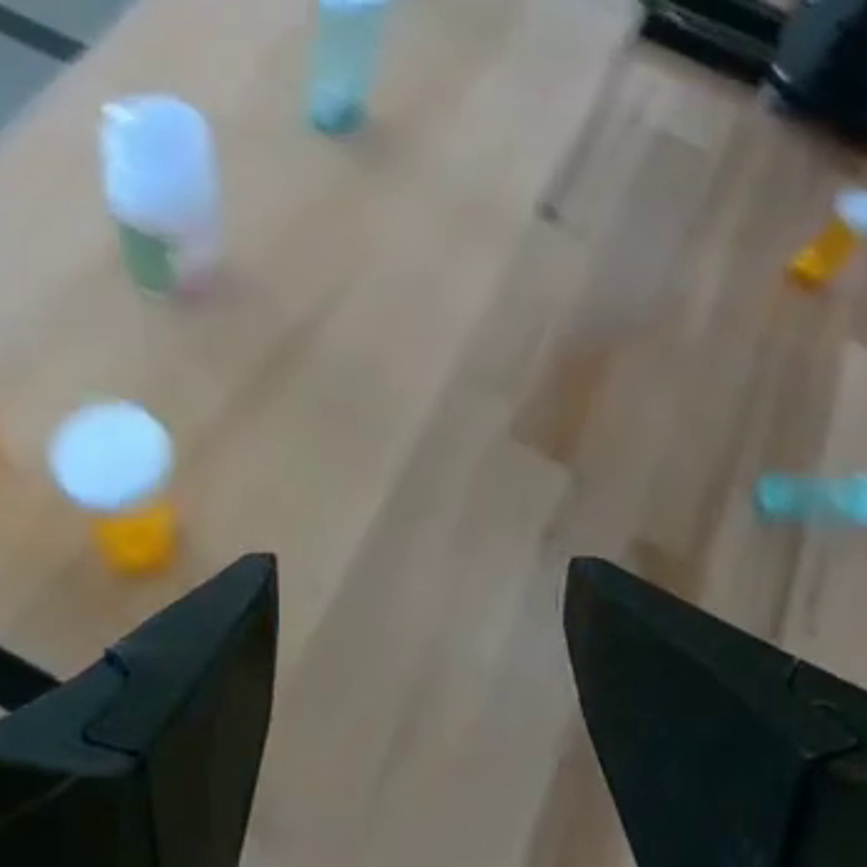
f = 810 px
Query: For someone standing opposite the camera and facing it, is the white cap @ (113, 459) to their left or right of the blue bottle @ (345, 61)?
[A] right
[B] left
Result: [A]
Query: Turn the photo upside down with a half-turn. Is the blue bottle @ (345, 61) then to the right or left of the white cap @ (113, 459)?
[A] left
[B] right
Result: [A]
Query: With view-space z negative in front of the camera, would the blue bottle @ (345, 61) or the white cap @ (113, 459) have a z of smaller magnitude? Select the blue bottle @ (345, 61) or the white cap @ (113, 459).
[A] the white cap
[B] the blue bottle
Result: [A]
Query: With view-space z negative in front of the camera, would the blue bottle @ (345, 61) or the white cap @ (113, 459) have a z of smaller magnitude? Select the white cap @ (113, 459) or the blue bottle @ (345, 61).
[A] the blue bottle
[B] the white cap
Result: [B]
